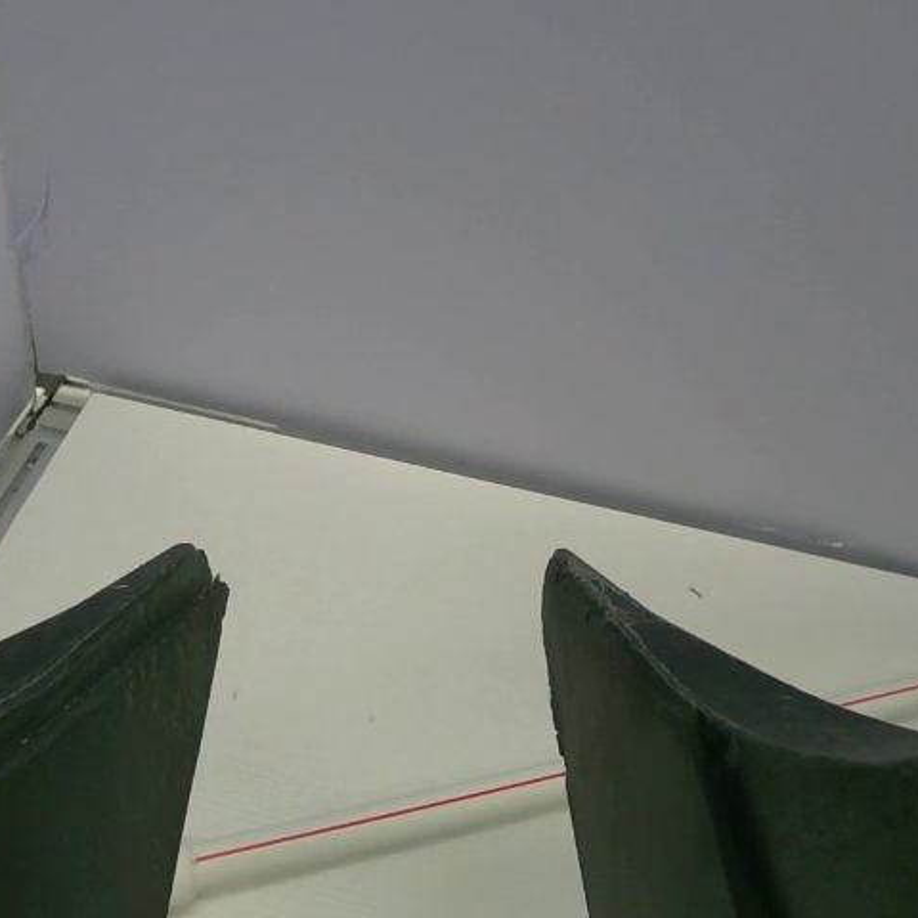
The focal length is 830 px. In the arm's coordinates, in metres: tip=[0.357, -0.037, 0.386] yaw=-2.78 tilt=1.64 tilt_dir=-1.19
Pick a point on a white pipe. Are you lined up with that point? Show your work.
White pipe: pixel (247, 859)
Spot straight below the gripper: below the picture
Error right in the picture ≈ -0.024 m
Error up in the picture ≈ 0.060 m
Picture right, in the arm's axes = (cos(yaw), sin(yaw)) = (cos(-2.78), sin(-2.78)) = (-0.935, -0.354)
Picture up, in the arm's axes = (-sin(yaw), cos(yaw)) = (0.354, -0.935)
Move = error right · picture right + error up · picture up = -0.024 · (-0.935, -0.354) + 0.060 · (0.354, -0.935) = (0.044, -0.048) m
New position = tip + move = (0.357, -0.037) + (0.044, -0.048) = (0.401, -0.085) m
Length of the move = √(0.044² + (-0.048)²) = 0.065 m
Lined up (within 0.02 m)? 0.065 ≥ 0.02, so no
